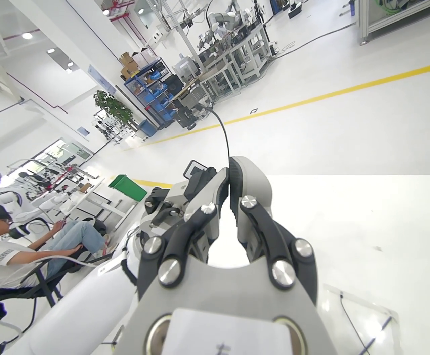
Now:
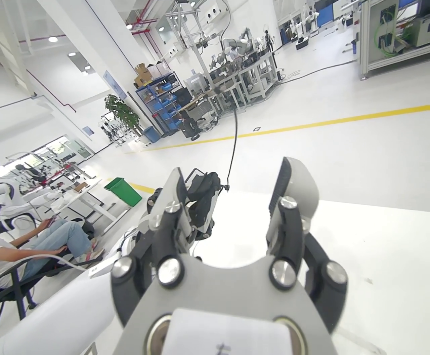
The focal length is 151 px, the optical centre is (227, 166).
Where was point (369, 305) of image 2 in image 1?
[379, 272]
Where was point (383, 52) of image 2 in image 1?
[384, 9]
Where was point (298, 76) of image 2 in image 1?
[293, 48]
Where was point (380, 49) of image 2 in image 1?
[382, 7]
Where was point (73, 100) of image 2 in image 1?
[61, 100]
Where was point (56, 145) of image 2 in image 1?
[55, 149]
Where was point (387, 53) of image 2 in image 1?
[390, 10]
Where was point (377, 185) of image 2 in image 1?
[381, 155]
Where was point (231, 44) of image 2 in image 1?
[218, 19]
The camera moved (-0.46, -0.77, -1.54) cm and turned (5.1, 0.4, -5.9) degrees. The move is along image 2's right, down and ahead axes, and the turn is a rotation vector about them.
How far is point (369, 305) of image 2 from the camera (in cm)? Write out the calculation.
Same point in image 1: (379, 272)
Lens distortion: small
With the camera's turn undone = (379, 272) rotated by (-5.1, -0.4, 5.9) degrees = (375, 309)
Disparity in x = 375 - 369 = 6 px, too small to triangulate
Estimated depth ≈ 27.0 cm
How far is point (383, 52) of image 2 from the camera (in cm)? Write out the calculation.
Same point in image 1: (384, 9)
Lens distortion: small
With the camera's turn undone = (384, 9) rotated by (-5.1, -0.4, 5.9) degrees = (383, 50)
Disparity in y = 50 - 52 = -2 px, too small to triangulate
Estimated depth ≈ 206.0 cm
